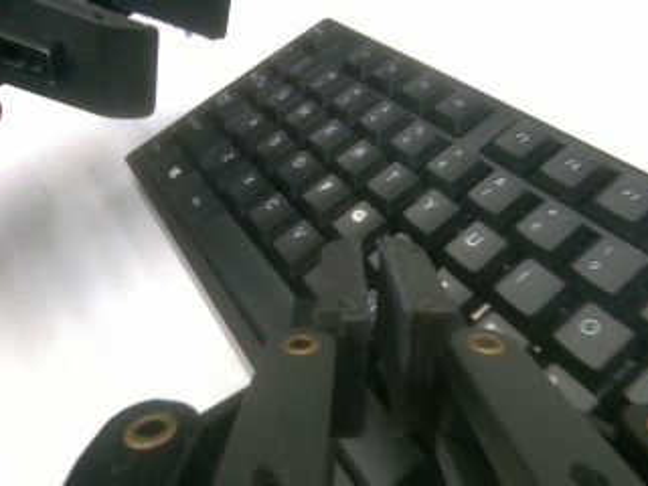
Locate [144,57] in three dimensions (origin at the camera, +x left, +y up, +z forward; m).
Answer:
(0.042, 0.043, 0.103)

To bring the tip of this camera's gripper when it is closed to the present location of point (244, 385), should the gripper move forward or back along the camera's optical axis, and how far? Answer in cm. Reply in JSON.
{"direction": "forward", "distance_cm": 3.4}

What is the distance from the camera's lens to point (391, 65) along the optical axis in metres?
0.187

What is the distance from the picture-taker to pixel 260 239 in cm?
16.0

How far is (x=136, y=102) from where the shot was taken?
10.9 cm

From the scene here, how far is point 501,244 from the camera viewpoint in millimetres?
127

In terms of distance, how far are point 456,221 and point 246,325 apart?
75 mm

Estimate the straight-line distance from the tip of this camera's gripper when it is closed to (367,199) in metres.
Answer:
0.049

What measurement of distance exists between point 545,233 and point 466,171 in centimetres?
3.4

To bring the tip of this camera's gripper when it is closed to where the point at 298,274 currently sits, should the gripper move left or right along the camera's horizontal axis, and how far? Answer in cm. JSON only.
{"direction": "left", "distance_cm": 1.8}

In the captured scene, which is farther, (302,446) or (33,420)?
(33,420)

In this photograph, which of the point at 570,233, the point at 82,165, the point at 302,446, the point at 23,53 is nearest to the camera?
the point at 302,446

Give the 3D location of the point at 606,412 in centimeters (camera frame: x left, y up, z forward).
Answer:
(-6.5, -3.9, 9.9)

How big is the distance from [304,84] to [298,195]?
0.067 m

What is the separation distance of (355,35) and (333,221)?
11.4cm

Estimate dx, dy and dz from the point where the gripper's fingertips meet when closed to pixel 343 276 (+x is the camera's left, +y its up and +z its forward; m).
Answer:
(0.006, 0.000, -0.027)

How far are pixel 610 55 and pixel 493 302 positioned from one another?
14.4 cm

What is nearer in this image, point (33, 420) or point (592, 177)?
point (592, 177)

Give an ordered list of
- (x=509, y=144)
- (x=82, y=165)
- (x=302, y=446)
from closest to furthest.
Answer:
(x=302, y=446), (x=509, y=144), (x=82, y=165)

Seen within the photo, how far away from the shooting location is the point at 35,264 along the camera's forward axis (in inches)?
8.21

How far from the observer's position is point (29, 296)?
0.197 meters

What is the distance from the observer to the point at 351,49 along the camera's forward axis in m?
0.209

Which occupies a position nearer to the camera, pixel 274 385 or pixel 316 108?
pixel 274 385

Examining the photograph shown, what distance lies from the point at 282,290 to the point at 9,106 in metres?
0.288

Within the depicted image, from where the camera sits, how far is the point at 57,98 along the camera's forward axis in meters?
0.108

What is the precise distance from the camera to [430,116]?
0.168 metres

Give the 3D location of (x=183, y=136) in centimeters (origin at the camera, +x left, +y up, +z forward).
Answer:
(6.5, 4.9, 20.4)
